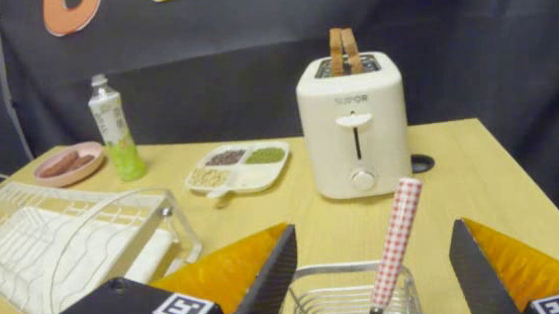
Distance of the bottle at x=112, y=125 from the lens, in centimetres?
52.0
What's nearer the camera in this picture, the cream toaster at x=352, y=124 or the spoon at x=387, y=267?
spoon
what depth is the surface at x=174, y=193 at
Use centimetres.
50.6
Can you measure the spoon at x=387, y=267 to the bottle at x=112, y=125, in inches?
20.5
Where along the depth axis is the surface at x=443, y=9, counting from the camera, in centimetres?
52.8
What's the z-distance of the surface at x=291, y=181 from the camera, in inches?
19.1
